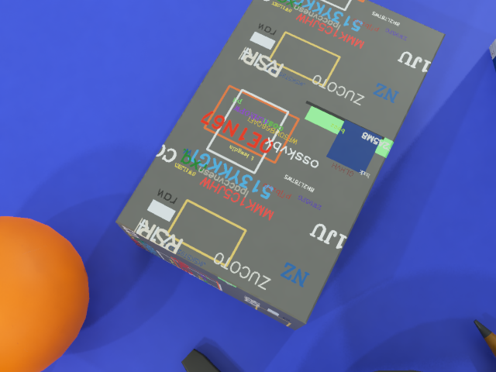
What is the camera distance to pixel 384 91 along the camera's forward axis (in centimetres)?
28.7

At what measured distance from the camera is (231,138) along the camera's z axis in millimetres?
278

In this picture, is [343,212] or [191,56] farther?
[191,56]

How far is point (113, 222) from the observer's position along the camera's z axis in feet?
1.07

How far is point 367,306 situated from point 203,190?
0.12 m

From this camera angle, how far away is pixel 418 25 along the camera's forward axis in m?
0.30

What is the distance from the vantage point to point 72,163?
1.105ft

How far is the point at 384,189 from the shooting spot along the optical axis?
33.3cm

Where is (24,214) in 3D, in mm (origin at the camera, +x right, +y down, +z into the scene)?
(-133, 17, 327)

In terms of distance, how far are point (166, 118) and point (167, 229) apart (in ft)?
0.34

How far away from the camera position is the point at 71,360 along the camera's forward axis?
30.2cm

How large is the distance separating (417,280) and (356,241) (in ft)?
0.13

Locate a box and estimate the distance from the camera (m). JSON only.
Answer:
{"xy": [281, 149], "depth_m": 0.276}

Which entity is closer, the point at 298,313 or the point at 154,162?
the point at 298,313

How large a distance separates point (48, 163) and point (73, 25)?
0.10 metres

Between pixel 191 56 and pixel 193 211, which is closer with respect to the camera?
pixel 193 211

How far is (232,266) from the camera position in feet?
0.85

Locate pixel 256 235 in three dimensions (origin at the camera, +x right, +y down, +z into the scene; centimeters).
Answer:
(0.4, 2.4, 26.3)
